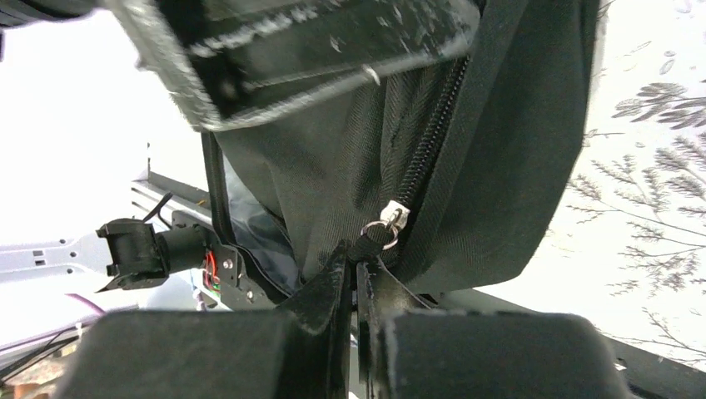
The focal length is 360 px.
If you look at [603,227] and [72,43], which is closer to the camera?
[603,227]

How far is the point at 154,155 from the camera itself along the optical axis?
65.6 cm

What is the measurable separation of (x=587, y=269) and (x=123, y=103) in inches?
31.37

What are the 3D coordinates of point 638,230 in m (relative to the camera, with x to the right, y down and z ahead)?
(0.169, 0.016, 0.213)

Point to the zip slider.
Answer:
(393, 216)

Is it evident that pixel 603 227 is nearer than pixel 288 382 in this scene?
No

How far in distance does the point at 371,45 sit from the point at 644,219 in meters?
0.206

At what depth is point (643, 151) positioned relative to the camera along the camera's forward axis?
8.19 inches

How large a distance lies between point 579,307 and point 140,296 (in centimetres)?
78.0

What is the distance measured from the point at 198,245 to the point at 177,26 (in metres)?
0.481

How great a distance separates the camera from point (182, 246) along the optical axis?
1.646 ft

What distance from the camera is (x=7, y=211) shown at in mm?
602

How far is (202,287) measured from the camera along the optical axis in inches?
22.62

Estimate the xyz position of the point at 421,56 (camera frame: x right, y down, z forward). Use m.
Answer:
(0.019, -0.042, 0.102)

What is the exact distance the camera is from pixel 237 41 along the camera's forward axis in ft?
0.314

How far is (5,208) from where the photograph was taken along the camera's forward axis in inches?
23.57

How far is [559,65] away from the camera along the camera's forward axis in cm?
20.9

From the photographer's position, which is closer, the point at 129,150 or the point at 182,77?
the point at 182,77
